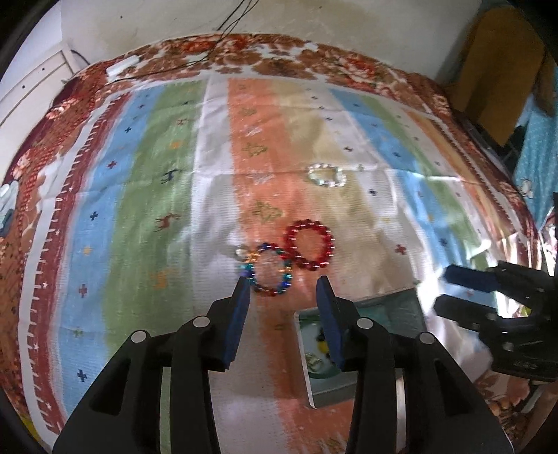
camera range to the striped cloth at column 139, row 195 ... 26.6 centimeters.
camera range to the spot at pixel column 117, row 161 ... 29.1 centimeters.
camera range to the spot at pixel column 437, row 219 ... 36.3 centimeters.
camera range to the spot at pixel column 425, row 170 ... 44.2 centimeters.
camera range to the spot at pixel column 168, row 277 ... 21.9 centimeters.
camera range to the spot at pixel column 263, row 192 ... 31.1 centimeters.
